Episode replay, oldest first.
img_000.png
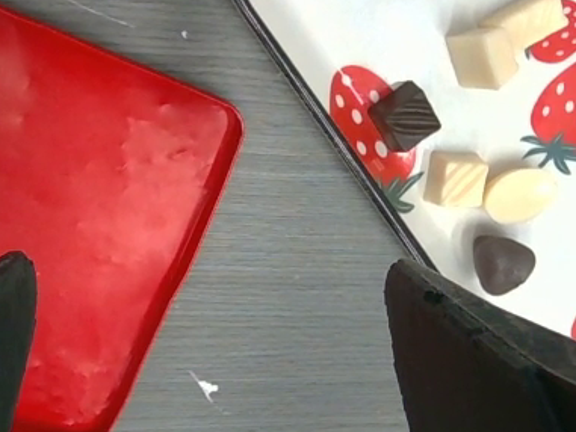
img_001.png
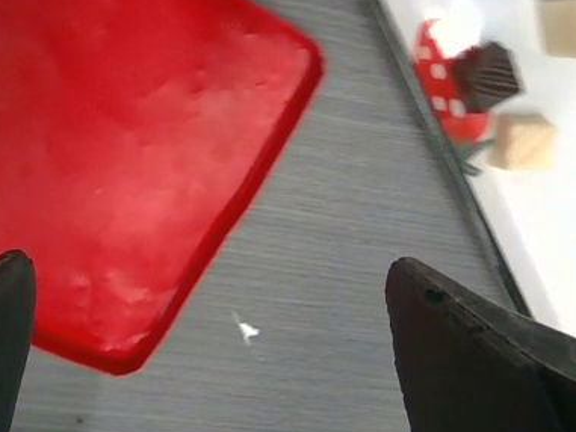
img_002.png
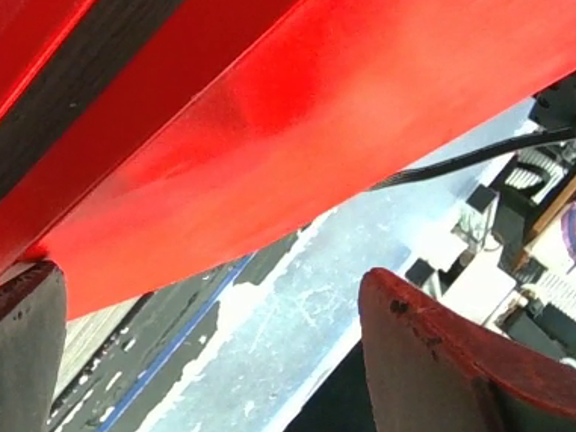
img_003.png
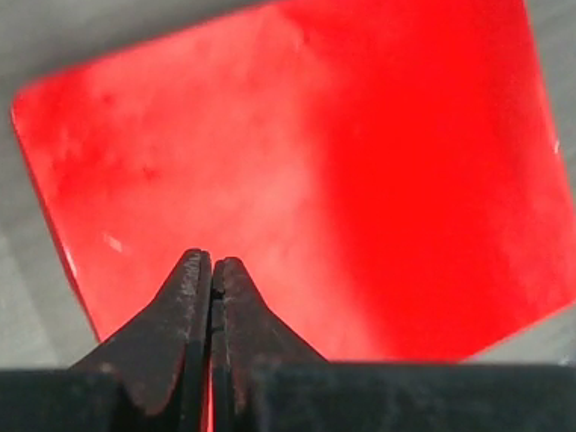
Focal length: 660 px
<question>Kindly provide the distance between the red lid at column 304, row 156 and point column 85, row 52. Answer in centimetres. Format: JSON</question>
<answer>{"result_cm": 12.3}</answer>
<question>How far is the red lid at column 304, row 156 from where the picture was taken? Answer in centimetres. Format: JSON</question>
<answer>{"result_cm": 29.3}</answer>
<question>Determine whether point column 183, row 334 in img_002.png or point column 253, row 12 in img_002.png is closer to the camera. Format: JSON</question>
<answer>{"result": "point column 253, row 12 in img_002.png"}</answer>
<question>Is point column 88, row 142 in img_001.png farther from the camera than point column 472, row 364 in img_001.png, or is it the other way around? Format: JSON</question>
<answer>{"result": "point column 88, row 142 in img_001.png"}</answer>
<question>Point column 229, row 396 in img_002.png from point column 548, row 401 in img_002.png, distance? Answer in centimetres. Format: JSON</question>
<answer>{"result_cm": 48.3}</answer>
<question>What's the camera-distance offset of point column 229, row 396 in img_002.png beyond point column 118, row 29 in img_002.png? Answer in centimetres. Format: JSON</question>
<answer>{"result_cm": 34.9}</answer>
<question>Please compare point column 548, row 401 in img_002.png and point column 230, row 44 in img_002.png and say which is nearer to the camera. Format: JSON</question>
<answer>{"result": "point column 548, row 401 in img_002.png"}</answer>
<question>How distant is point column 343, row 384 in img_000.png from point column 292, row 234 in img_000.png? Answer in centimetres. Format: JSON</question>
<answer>{"result_cm": 9.9}</answer>
